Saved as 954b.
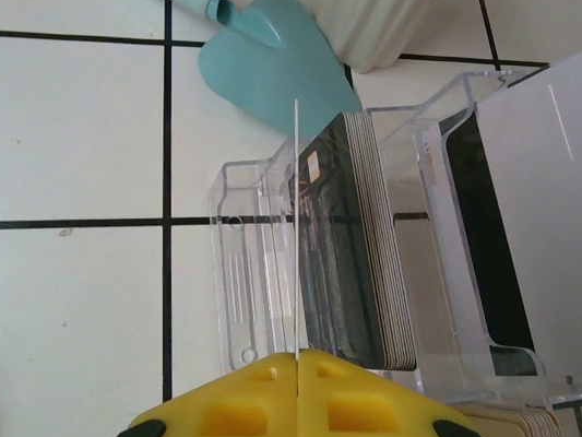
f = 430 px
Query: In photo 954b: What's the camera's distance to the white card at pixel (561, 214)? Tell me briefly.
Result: Roughly 4.7 in.
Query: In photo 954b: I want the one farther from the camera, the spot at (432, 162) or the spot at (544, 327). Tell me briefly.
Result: Probably the spot at (432, 162).
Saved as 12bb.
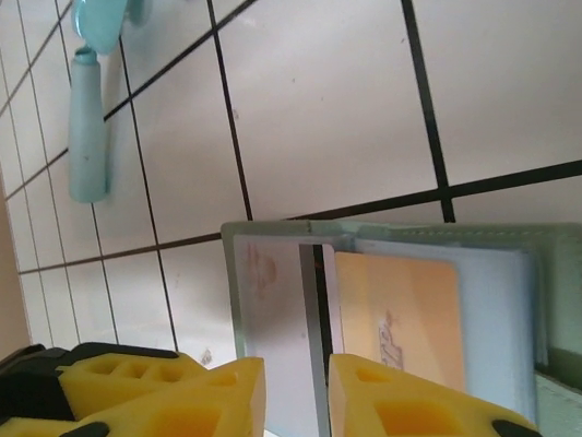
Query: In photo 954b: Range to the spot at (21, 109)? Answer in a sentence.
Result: I'd estimate 8.0 in.
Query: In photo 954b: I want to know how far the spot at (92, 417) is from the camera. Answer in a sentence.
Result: The depth is 6.9 in.
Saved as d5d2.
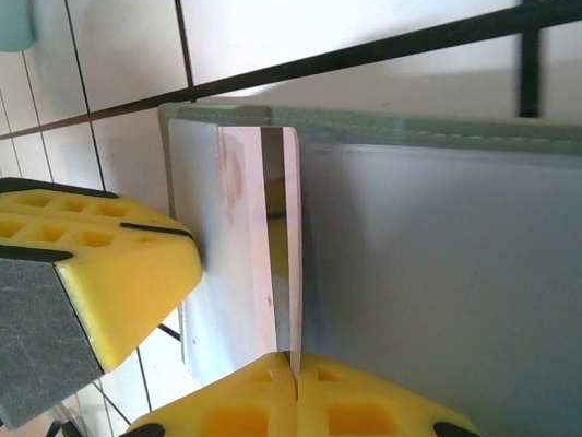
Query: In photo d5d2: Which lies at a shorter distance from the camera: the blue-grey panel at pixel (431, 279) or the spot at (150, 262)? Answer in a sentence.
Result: The closer one is the blue-grey panel at pixel (431, 279).
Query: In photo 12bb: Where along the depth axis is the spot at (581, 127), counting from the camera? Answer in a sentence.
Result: The spot at (581, 127) sits about 4.3 in away.
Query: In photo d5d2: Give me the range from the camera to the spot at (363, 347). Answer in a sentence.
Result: It's about 4.0 in away.
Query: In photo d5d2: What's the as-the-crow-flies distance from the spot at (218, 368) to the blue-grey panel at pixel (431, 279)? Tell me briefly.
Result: Straight line: 3.7 in.
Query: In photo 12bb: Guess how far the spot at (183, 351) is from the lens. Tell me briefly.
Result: Estimated at 10.8 in.
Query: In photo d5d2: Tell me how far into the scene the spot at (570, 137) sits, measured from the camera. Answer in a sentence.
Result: It's 2.5 in away.
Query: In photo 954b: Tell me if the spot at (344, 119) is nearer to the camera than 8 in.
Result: yes
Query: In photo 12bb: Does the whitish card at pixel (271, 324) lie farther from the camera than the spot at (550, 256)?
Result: yes
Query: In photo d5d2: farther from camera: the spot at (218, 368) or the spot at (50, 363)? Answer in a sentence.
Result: The farther one is the spot at (218, 368).
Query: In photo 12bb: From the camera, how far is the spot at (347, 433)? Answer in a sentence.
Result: I'd estimate 2.7 in.
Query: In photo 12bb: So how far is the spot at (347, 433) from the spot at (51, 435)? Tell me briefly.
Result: 3.5 in or so.
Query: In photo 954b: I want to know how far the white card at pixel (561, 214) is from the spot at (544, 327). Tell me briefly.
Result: Close to 1.3 in.
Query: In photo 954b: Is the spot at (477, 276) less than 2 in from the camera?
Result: no
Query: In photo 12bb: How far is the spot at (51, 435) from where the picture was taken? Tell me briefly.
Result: Estimated at 4.4 in.
